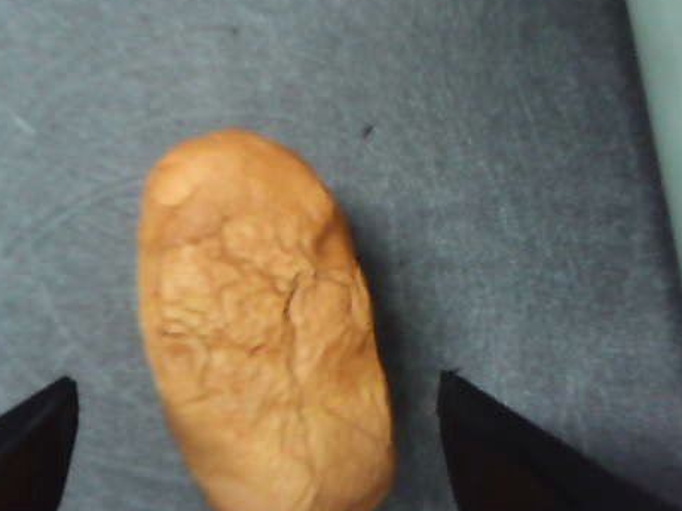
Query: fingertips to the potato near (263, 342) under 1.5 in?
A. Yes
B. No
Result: A. Yes
